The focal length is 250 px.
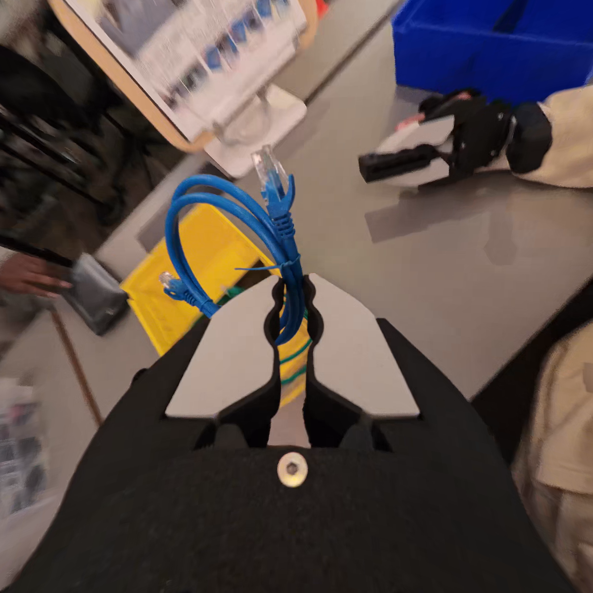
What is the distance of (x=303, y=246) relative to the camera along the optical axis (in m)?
0.461

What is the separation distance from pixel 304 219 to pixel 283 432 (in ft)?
1.219

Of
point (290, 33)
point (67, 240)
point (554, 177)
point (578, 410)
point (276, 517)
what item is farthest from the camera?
point (67, 240)

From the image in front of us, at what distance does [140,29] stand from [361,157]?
1.180 ft

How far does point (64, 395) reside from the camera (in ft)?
1.799

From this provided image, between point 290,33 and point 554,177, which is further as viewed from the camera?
point 290,33

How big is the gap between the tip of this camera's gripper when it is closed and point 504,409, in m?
0.408

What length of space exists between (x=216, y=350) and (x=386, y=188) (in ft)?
1.497

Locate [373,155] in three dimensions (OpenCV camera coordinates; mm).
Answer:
(106, -193, 340)

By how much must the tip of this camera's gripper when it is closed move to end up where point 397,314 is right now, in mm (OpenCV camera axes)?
(156, 37, 237)

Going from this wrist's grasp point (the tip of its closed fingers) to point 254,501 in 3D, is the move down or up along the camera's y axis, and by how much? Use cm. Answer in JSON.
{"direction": "down", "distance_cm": 4.7}

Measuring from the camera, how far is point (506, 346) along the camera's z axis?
328 mm

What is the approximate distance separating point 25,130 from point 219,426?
8.889 ft

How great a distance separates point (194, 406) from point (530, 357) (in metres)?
0.478

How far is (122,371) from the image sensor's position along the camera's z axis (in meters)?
0.509

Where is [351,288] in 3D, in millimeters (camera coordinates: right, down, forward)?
(92, -14, 412)

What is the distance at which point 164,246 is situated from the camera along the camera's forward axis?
0.424 m

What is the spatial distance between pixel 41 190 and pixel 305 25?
107.17 inches

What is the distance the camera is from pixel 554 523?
30.9 centimetres

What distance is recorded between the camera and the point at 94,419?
1.658 feet

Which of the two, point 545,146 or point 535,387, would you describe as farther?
point 535,387

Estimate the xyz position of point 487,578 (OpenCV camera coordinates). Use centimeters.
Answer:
(2.8, 4.2, 3.7)

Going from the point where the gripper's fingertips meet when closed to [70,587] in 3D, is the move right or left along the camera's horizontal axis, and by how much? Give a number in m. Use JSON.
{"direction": "left", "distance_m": 0.032}

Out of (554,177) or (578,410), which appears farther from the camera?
(554,177)

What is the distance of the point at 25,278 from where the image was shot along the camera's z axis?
1.793 ft

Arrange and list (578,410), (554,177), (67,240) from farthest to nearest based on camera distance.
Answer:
(67,240), (554,177), (578,410)

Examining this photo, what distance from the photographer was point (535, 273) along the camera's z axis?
1.115ft
